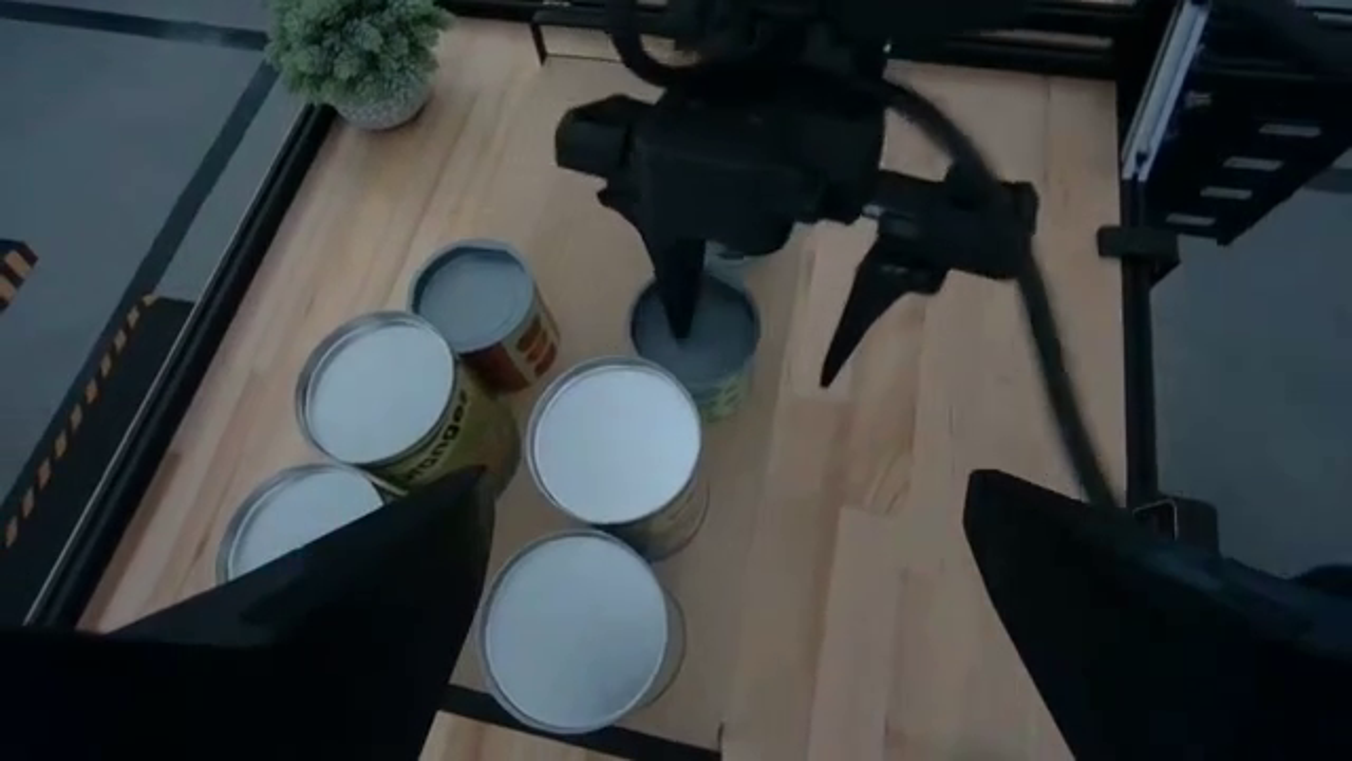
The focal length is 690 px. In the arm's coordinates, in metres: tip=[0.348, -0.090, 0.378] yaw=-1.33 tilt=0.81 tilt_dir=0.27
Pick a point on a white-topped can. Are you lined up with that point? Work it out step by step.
White-topped can: pixel (311, 497)
Spot straight below the gripper: (722, 650)
Gap right in the picture ≈ -0.160 m
Gap up in the picture ≈ 0.048 m
Picture right, in the arm's axes = (cos(yaw), sin(yaw)) = (cos(-1.33), sin(-1.33)) = (0.238, -0.971)
Picture up, in the arm's axes = (-sin(yaw), cos(yaw)) = (0.971, 0.238)
Move = gap right × picture right + gap up × picture up = -0.160 × (0.238, -0.971) + 0.048 × (0.971, 0.238) = (0.009, 0.167) m
Goal = tip + move = (0.348, -0.090) + (0.009, 0.167) = (0.357, 0.077) m
Distance to move = √(0.009² + 0.167²) = 0.167 m
Lined up (within 0.02 m)? 0.167 ≥ 0.02, so no
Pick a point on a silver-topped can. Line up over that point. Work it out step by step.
Silver-topped can: pixel (402, 415)
Spot straight below the gripper: (722, 650)
Gap right in the picture ≈ -0.129 m
Gap up in the picture ≈ 0.081 m
Picture right, in the arm's axes = (cos(yaw), sin(yaw)) = (cos(-1.33), sin(-1.33)) = (0.238, -0.971)
Picture up, in the arm's axes = (-sin(yaw), cos(yaw)) = (0.971, 0.238)
Move = gap right × picture right + gap up × picture up = -0.129 × (0.238, -0.971) + 0.081 × (0.971, 0.238) = (0.048, 0.145) m
Goal = tip + move = (0.348, -0.090) + (0.048, 0.145) = (0.396, 0.055) m
Distance to move = √(0.048² + 0.145²) = 0.153 m
Lined up before the move (within 0.02 m)? 0.153 ≥ 0.02, so no
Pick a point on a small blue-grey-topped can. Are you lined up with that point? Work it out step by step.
Small blue-grey-topped can: pixel (710, 358)
Spot straight below the gripper: (722, 650)
Gap right in the picture ≈ -0.003 m
Gap up in the picture ≈ 0.126 m
Picture right, in the arm's axes = (cos(yaw), sin(yaw)) = (cos(-1.33), sin(-1.33)) = (0.238, -0.971)
Picture up, in the arm's axes = (-sin(yaw), cos(yaw)) = (0.971, 0.238)
Move = gap right × picture right + gap up × picture up = -0.003 × (0.238, -0.971) + 0.126 × (0.971, 0.238) = (0.122, 0.033) m
Goal = tip + move = (0.348, -0.090) + (0.122, 0.033) = (0.470, -0.057) m
Distance to move = √(0.122² + 0.033²) = 0.126 m
Lined up (within 0.02 m)? 0.126 ≥ 0.02, so no
